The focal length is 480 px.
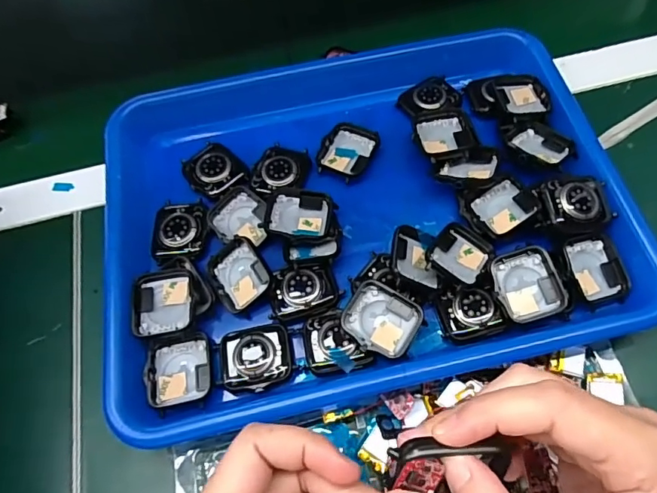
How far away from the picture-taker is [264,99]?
1.317 ft

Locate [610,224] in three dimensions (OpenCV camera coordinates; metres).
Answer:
(0.178, -0.014, 0.294)

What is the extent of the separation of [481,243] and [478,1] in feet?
7.13

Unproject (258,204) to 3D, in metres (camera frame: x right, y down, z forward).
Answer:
(-0.048, -0.029, 0.337)

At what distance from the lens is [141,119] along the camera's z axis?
0.36 metres

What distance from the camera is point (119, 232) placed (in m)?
0.32

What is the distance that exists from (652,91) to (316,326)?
0.33m

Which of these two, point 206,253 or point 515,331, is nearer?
point 515,331

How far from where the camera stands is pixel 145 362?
0.960 feet

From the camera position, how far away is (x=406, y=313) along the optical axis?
11.40 inches

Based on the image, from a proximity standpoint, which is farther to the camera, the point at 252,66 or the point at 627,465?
the point at 252,66

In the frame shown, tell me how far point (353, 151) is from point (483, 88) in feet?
0.37

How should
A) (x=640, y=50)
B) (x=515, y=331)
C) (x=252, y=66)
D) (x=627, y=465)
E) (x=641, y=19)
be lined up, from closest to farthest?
(x=627, y=465), (x=515, y=331), (x=640, y=50), (x=641, y=19), (x=252, y=66)

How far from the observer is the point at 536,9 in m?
1.96

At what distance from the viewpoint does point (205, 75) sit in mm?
1351

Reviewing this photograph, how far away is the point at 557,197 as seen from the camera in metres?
0.29

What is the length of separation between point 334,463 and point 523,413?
6.9cm

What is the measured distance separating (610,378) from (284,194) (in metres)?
0.23

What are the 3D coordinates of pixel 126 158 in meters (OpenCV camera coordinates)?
(-0.142, -0.062, 0.352)

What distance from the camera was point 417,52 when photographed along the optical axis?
390 millimetres

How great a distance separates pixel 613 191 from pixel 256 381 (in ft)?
0.82

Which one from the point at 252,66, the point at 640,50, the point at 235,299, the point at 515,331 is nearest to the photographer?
the point at 515,331
